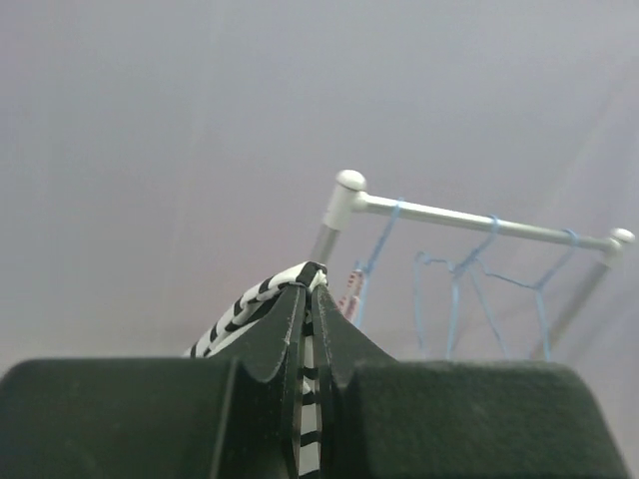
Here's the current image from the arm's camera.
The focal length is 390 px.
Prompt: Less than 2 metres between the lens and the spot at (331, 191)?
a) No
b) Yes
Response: b

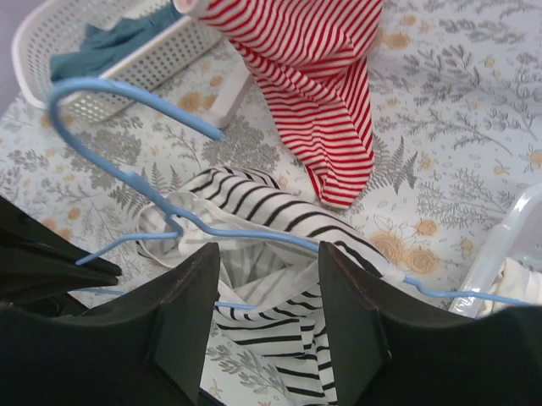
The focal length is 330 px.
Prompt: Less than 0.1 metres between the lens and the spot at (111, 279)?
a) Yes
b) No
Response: b

